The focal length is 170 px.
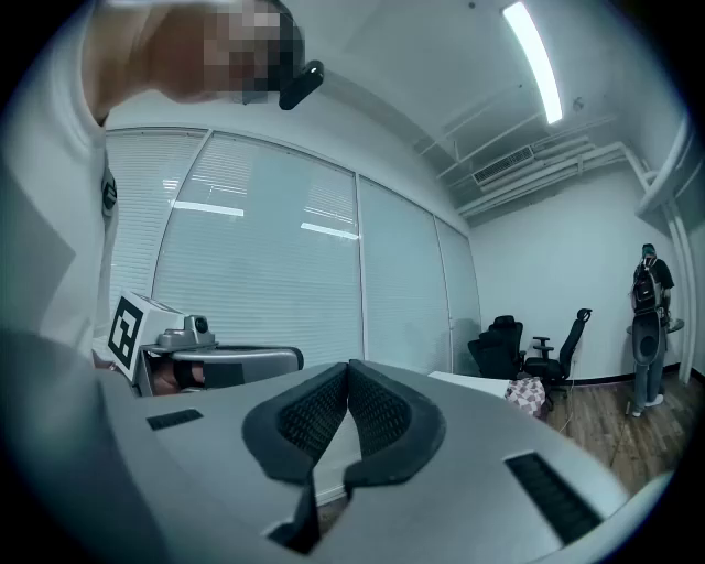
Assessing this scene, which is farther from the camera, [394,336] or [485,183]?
[485,183]

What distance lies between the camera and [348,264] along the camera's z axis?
1.046m

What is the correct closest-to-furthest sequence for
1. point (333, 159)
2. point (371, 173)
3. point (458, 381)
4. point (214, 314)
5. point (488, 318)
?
point (214, 314)
point (458, 381)
point (333, 159)
point (371, 173)
point (488, 318)

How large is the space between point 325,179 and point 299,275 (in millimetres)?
744

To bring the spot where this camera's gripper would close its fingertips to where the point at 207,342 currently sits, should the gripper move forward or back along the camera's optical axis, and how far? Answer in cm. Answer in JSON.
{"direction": "forward", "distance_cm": 3.3}

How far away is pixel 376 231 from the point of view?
4.059 feet

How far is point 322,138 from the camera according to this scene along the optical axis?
1151mm

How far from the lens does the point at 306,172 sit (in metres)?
1.010

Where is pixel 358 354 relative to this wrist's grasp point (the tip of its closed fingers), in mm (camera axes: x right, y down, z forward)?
(37, 413, 854)

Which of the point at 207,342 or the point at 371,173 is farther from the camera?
the point at 371,173

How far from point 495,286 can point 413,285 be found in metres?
1.931

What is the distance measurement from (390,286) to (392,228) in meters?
0.513

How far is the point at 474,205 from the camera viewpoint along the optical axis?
2.144 meters

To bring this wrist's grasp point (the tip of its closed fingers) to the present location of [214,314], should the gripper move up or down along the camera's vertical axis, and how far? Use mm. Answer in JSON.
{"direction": "down", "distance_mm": 113}

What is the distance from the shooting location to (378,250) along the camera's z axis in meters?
1.210

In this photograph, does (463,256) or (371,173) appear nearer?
(371,173)

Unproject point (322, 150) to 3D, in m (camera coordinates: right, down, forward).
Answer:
(-0.251, -1.023, 1.123)

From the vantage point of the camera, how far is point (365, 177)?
130.4 centimetres

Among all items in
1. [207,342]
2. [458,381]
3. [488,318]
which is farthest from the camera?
[488,318]

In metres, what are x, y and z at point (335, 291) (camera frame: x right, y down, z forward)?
(-0.107, 0.078, 0.967)

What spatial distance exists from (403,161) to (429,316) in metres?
1.853

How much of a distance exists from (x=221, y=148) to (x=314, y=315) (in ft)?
3.912

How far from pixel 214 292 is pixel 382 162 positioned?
1.826 metres

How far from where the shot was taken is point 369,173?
4.463ft

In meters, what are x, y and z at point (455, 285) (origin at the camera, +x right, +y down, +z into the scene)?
(1.228, 0.094, 1.816)

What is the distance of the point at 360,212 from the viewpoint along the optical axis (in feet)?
3.882

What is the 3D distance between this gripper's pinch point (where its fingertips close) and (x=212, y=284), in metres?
0.834
